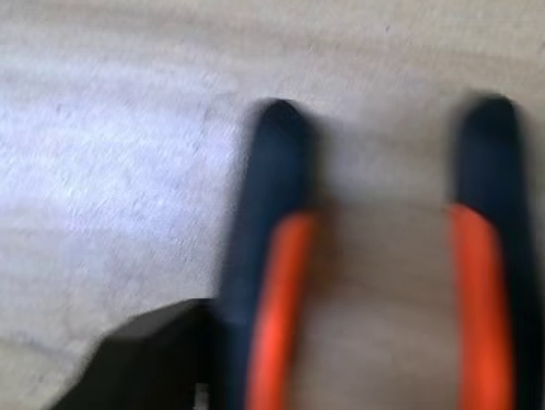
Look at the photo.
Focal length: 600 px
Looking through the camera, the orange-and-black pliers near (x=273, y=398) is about 9.2 cm away.
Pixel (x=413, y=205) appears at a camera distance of 10.6 cm.
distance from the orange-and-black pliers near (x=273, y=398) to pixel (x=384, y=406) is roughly 2.4 cm
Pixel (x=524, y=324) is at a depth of 9.0 cm.
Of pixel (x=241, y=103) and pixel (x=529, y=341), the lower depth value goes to pixel (x=529, y=341).
